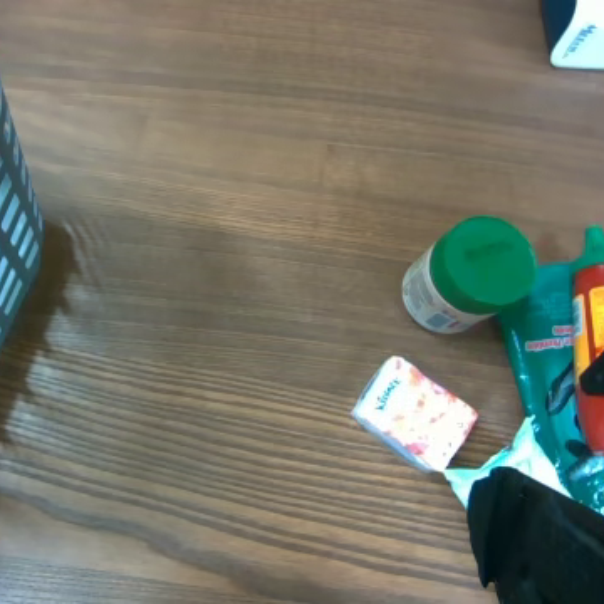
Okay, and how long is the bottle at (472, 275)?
approximately 9.8 centimeters
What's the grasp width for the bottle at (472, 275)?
approximately 6.5 centimeters
